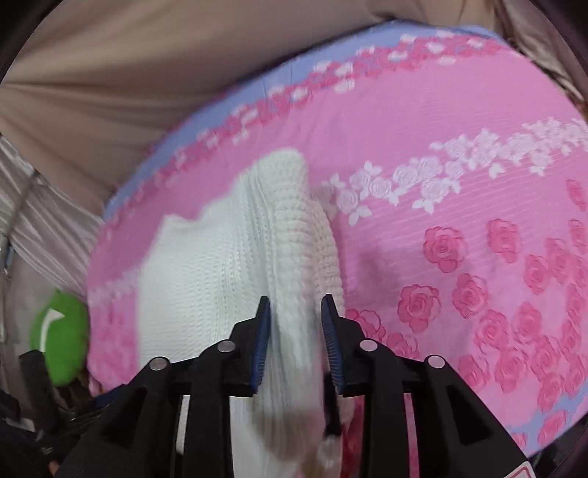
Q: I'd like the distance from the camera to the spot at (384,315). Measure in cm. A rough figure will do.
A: 16cm
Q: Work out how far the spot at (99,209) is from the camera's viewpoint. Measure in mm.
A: 655mm
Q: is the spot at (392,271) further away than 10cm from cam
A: yes
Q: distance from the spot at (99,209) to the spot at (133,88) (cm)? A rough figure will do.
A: 52cm
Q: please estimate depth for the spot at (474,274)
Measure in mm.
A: 132mm
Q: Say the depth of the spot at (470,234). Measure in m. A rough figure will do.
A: 0.14m
